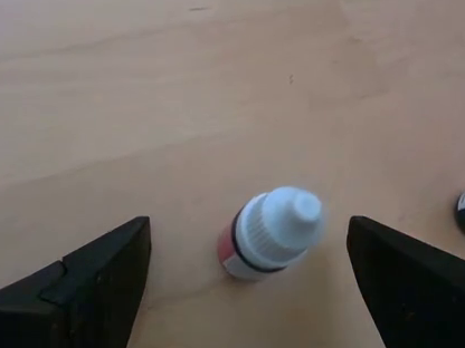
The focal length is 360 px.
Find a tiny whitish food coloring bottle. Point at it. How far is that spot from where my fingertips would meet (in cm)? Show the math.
Where the fingertips would meet: pixel (238, 231), depth ≈ 11.0 cm
Tiny whitish food coloring bottle: pixel (274, 230), depth ≈ 7.7 cm
Forward = object depth - fingertip depth = 7.7 - 11.0 = -3.3 cm
Right of the fingertips ≈ 0.5 cm
Down from the fingertips ≈ -0.6 cm
Distance = sqrt(forward^2 + right^2 + down^2) = sqrt((-3.3)^2 + 0.5^2 + (-0.6)^2) = 3.4 cm
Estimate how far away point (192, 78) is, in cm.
13.5
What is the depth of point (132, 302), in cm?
8.9
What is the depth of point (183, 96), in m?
0.131
